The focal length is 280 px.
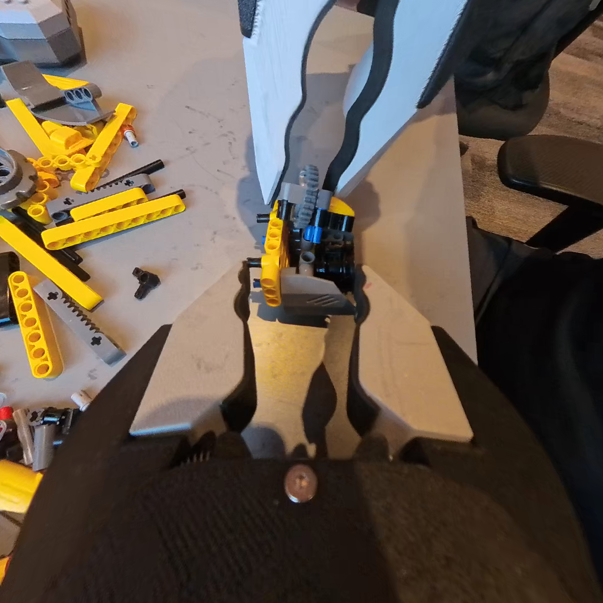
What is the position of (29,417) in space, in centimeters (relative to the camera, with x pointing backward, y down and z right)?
(-12.4, 5.1, -11.9)

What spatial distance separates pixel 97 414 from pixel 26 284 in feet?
0.384

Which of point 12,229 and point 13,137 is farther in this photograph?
point 13,137

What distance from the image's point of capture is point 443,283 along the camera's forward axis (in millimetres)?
186

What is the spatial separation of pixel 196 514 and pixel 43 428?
0.388 ft

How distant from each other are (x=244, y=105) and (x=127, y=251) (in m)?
0.142

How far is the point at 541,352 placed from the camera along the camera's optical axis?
0.719ft

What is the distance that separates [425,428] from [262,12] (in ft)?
0.435

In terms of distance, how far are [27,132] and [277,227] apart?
6.52 inches

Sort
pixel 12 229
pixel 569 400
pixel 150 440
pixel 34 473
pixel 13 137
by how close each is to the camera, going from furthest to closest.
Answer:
pixel 569 400 > pixel 13 137 > pixel 12 229 > pixel 34 473 > pixel 150 440

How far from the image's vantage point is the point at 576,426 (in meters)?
0.184

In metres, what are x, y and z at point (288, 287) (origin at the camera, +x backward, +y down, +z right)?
(-0.132, -0.007, -0.006)

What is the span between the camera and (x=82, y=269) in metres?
0.148

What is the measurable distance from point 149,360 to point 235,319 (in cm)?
2.7

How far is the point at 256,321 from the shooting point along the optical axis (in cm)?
15.8

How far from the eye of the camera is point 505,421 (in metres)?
0.064

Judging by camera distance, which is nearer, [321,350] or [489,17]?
[489,17]

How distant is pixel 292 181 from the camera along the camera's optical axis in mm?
191

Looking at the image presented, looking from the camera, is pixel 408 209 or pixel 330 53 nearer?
pixel 408 209

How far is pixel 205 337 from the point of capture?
8.7cm

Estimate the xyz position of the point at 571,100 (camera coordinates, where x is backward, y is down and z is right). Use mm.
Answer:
(-1485, -1126, 1513)

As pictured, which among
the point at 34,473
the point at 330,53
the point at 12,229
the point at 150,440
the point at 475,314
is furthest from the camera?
the point at 475,314

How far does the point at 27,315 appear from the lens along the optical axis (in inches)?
5.22
